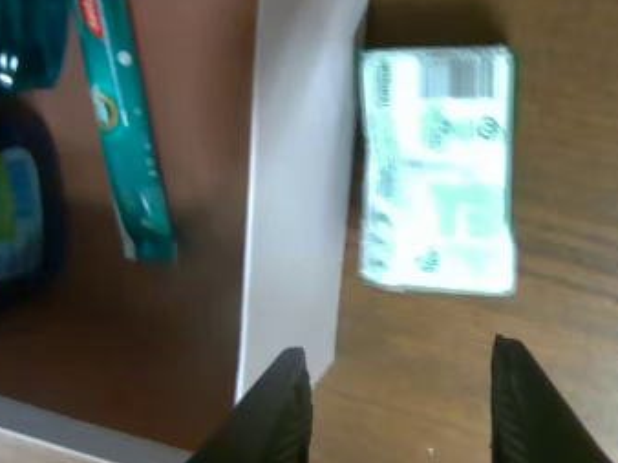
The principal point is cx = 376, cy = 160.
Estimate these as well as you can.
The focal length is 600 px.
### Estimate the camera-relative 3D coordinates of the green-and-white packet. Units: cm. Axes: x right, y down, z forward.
2.1, -2.4, 20.3

